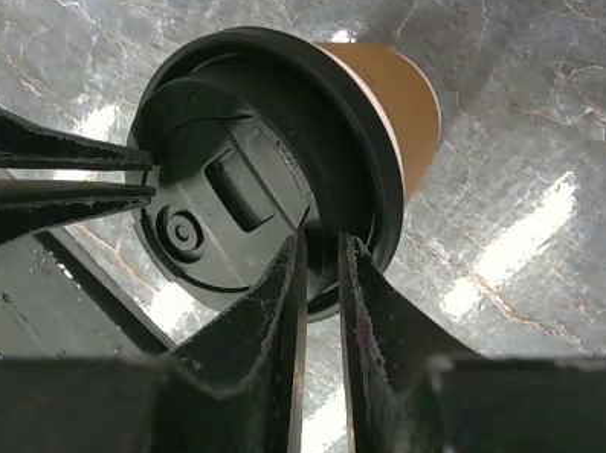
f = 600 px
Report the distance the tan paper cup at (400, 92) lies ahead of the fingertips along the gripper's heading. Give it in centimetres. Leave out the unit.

5.9

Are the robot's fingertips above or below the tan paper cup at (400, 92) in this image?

Below.

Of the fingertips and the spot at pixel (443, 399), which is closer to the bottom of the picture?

The spot at pixel (443, 399).

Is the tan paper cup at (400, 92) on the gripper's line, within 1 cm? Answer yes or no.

No.

